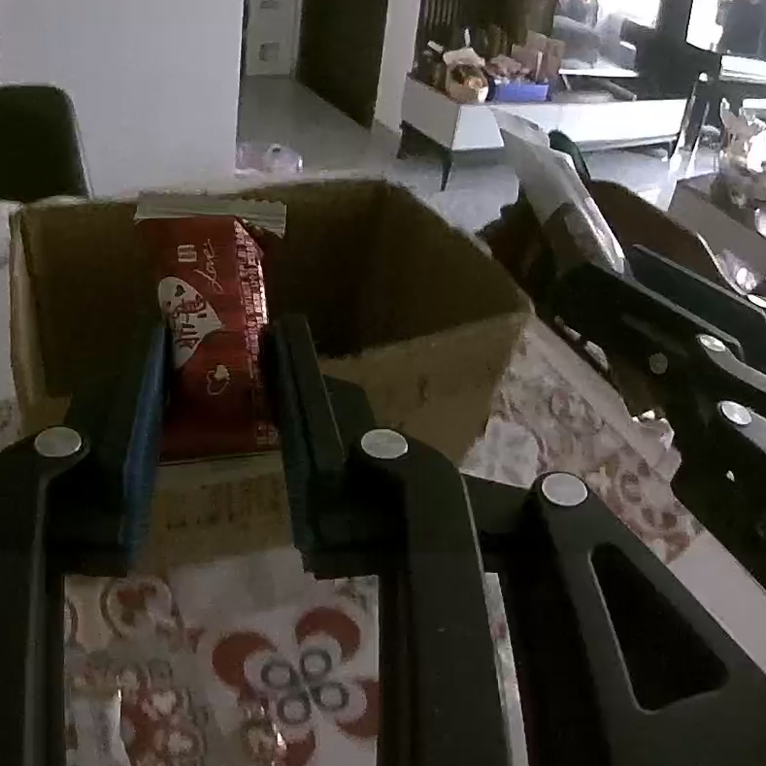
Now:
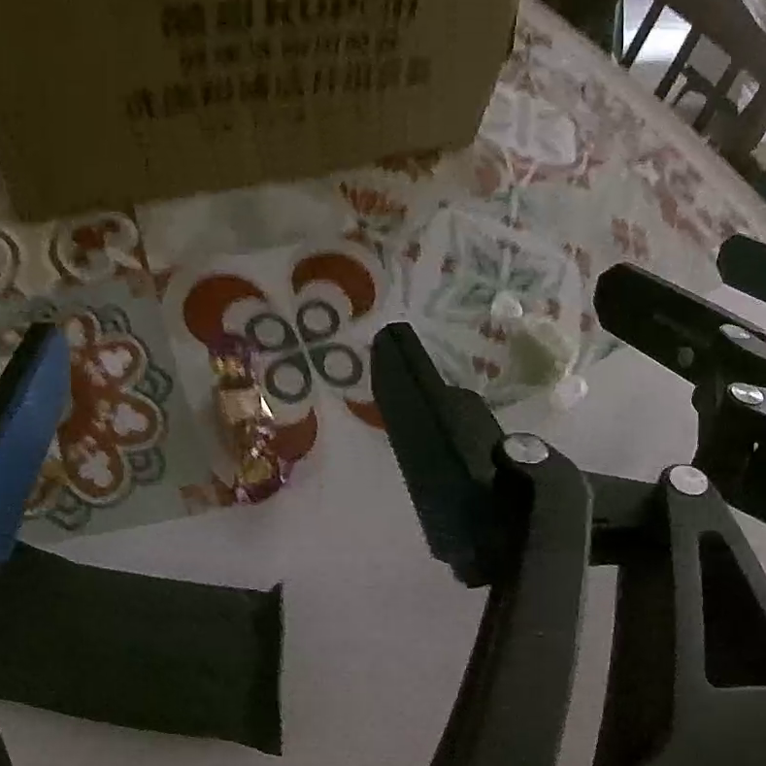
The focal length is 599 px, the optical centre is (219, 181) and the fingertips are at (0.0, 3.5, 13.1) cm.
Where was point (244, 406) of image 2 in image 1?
[263, 738]
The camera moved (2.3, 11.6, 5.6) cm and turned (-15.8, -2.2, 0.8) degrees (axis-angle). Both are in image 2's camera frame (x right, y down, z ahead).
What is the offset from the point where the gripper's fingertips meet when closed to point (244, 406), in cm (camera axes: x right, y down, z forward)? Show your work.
Match in image 1: (263, 738)
Lens distortion: too large to triangulate
Depth by eye ≈ 17.8 cm
Right of the camera ≈ 0.8 cm
Down from the camera ≈ 7.0 cm
From the fingertips = (right, down, depth) - fingertips = (0.8, 7.0, 17.8) - (0.0, 3.5, 13.1) = (0.8, 3.5, 4.7) cm
Between the fingers? no
